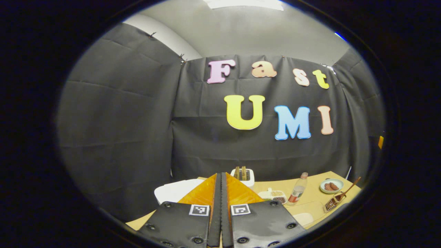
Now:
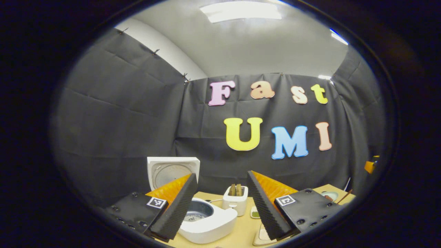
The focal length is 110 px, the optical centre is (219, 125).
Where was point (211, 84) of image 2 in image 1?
[210, 63]
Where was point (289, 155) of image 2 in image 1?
[292, 136]
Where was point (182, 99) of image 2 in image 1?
[178, 78]
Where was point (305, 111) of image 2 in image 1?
[307, 93]
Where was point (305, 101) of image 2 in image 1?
[307, 83]
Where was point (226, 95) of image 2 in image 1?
[226, 73]
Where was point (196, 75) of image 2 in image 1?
[193, 57]
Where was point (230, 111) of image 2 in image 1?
[230, 89]
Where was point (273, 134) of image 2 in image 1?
[276, 113]
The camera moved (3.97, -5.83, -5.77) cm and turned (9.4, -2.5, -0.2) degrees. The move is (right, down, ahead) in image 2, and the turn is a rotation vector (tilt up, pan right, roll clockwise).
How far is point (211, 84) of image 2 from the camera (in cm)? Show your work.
Same point in image 1: (210, 63)
Lens distortion: too large to triangulate
Depth by eye ≈ 125.8 cm
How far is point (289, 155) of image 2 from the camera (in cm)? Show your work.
Same point in image 1: (292, 136)
Lens distortion: too large to triangulate
Depth by eye ≈ 75.3 cm
